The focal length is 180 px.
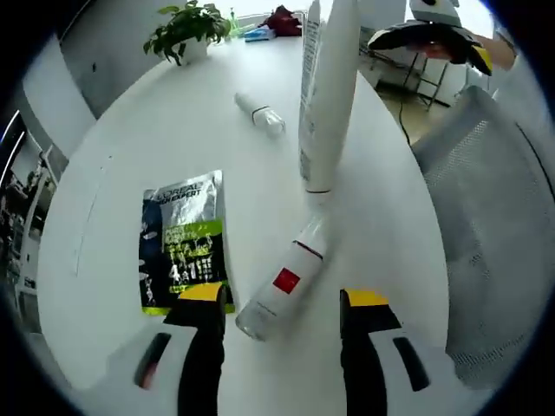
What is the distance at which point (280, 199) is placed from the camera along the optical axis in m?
0.192

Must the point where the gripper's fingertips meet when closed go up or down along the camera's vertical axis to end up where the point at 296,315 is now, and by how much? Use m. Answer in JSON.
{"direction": "down", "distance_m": 0.042}

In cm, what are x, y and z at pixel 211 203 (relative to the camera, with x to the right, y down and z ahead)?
(-7.7, -0.5, 19.3)

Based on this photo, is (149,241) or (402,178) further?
(402,178)

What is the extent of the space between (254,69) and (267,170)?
37.3 centimetres

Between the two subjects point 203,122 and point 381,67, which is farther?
point 381,67

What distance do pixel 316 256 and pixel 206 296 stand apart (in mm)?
83

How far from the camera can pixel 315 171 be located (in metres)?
0.130

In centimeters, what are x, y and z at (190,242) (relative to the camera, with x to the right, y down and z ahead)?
(-9.4, 3.6, 17.2)

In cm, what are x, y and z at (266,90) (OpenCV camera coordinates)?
(-2.8, -23.3, 31.1)

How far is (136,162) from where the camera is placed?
251mm

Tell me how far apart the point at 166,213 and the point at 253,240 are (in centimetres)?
11.5

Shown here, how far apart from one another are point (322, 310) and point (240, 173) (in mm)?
171

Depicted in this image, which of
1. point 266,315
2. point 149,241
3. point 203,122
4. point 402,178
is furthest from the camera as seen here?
point 203,122

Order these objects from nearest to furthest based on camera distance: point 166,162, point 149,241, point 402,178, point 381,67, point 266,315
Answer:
1. point 266,315
2. point 149,241
3. point 402,178
4. point 166,162
5. point 381,67

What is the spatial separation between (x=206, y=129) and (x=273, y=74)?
23.9cm

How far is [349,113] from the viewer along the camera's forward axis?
0.285 feet

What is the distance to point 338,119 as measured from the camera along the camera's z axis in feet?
0.286

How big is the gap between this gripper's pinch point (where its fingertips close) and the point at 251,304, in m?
0.030

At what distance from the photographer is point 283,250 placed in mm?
167

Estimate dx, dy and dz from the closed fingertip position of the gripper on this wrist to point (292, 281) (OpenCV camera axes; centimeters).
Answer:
(1.1, 0.3, 0.1)

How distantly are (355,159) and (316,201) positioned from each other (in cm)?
9.1

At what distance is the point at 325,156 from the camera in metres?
0.115

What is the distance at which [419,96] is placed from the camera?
5.597 ft

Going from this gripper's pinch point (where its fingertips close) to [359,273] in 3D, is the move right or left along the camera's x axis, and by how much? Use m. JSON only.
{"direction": "right", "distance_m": 0.075}

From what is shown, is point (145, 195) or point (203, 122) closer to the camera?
point (145, 195)

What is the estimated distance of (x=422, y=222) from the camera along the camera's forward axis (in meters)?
0.166
